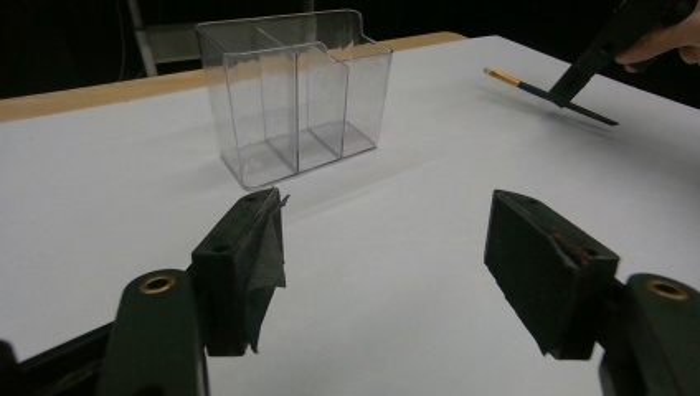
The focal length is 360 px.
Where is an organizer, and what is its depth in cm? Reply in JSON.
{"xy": [297, 70], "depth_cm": 22.8}
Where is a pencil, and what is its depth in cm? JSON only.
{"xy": [494, 73], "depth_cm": 44.4}
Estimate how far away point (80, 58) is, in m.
1.394
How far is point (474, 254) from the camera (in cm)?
23.7
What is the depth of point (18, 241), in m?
0.211
